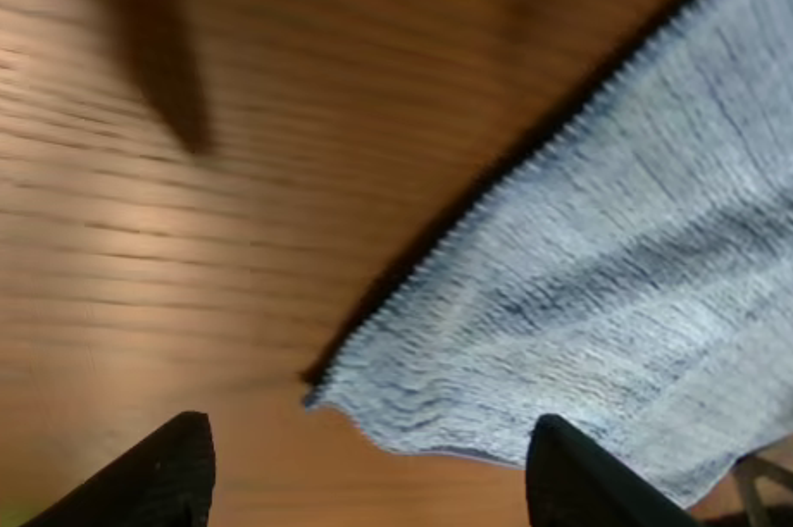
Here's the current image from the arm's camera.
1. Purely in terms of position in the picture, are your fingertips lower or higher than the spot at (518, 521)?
higher
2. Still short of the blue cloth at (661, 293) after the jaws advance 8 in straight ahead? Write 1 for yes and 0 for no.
0
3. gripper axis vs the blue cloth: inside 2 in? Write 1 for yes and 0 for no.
0
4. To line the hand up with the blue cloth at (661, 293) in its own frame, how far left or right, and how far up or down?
right 4.0 in; down 1.0 in
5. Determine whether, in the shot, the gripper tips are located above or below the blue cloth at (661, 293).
below
